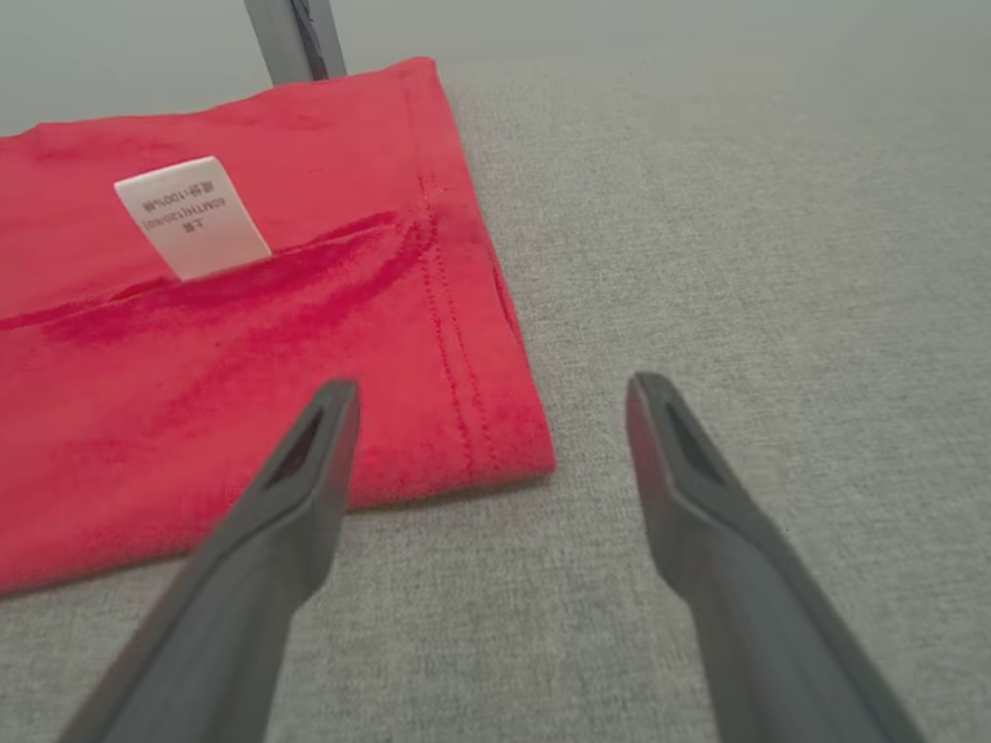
Operator: What's the grasp width for the raised white label at [190, 219]?
a: 4.1 cm
b: 2.6 cm
Robot: b
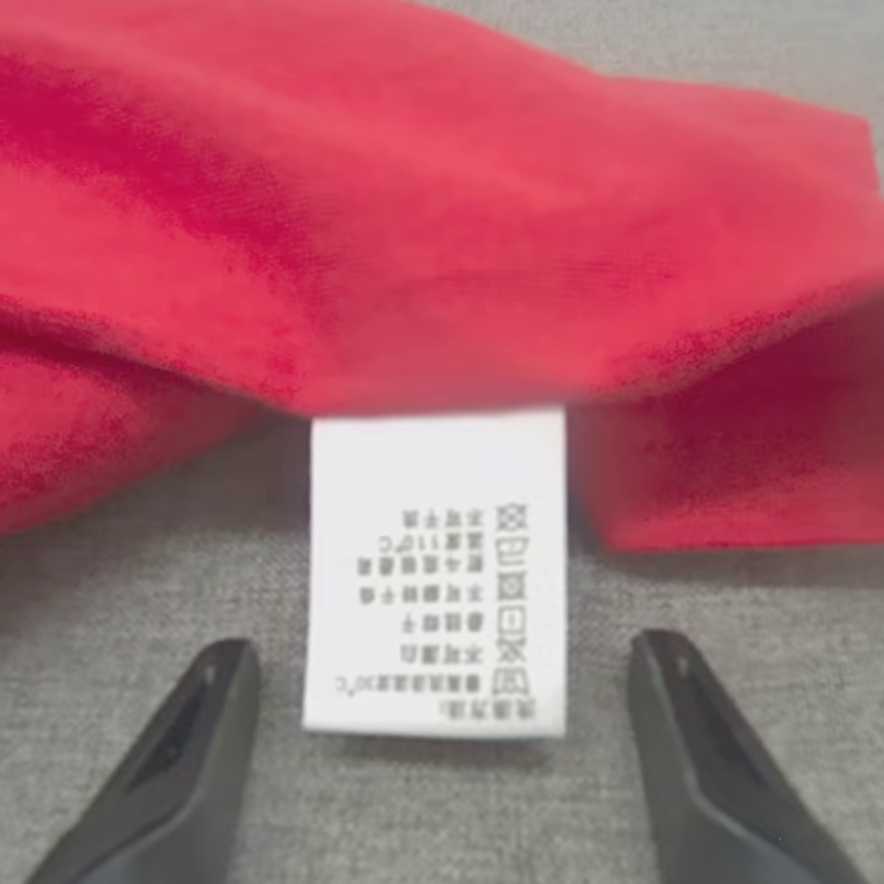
Operator: What's the grasp width for the white care label at [441, 563]?
a: 1.4 cm
b: 2.5 cm
Robot: b
